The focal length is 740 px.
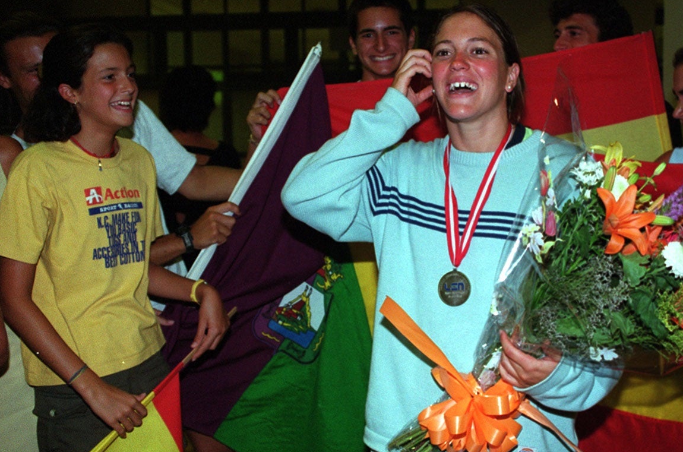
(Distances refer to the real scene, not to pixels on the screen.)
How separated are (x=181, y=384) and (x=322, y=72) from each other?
3.83ft

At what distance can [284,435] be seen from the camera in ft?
8.49

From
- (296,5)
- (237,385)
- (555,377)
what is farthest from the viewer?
(296,5)

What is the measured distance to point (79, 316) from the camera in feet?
6.54

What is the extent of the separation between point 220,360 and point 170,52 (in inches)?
301

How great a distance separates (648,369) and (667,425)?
99cm

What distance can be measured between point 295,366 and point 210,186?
705mm

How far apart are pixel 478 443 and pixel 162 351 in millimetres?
1187

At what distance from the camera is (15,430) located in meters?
2.11

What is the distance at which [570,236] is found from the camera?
1.47 m

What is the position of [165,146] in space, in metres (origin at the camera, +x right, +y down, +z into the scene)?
(-0.62, -0.28, 2.61)

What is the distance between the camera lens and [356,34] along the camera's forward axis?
10.4 feet

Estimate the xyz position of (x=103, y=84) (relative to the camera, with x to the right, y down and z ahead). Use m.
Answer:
(-0.68, -0.40, 2.12)

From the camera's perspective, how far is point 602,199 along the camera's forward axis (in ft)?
4.75

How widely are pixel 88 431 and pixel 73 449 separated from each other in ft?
0.21

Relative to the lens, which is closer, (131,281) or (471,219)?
(471,219)

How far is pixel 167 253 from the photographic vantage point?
2.39 m

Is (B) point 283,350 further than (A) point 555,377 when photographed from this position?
Yes

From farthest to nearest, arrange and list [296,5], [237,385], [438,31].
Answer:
[296,5], [237,385], [438,31]

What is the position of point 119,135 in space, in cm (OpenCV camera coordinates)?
(-79, -32, 264)

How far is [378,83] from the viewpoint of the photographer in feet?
8.86

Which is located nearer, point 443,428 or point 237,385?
point 443,428

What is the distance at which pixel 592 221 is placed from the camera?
1.49 m
